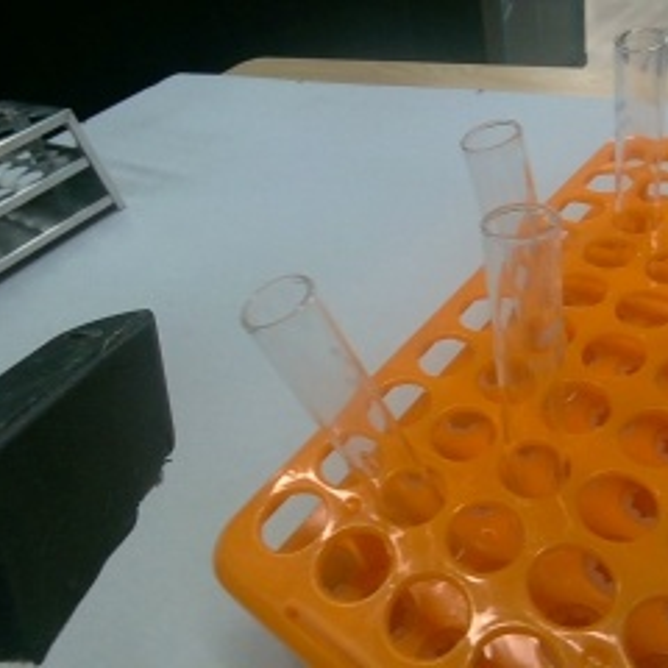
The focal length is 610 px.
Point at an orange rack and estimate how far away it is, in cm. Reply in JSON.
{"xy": [641, 563], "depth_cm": 13.0}
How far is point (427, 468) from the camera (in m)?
0.159
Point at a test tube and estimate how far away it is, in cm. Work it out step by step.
Pixel: (641, 43)
Endpoints: (617, 137), (662, 137)
Span in the image = 662 - 617 = 45 px
Real span: about 1.4 cm
Distance = focal length * real span / span in the image = 610 * 1.4 / 45 = 19.0 cm
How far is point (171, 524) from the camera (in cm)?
22.2
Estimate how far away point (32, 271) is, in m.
0.391
